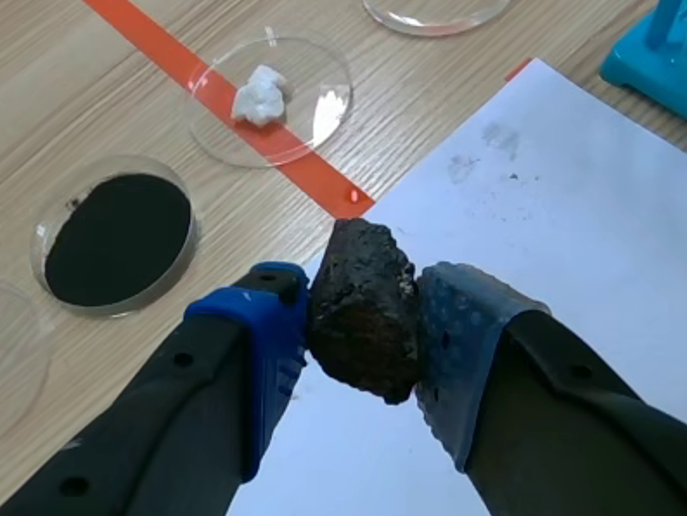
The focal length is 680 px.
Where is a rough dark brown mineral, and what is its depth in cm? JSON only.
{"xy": [365, 291], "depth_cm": 13.6}
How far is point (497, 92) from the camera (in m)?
0.35
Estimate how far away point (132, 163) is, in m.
0.37
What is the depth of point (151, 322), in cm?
32.8
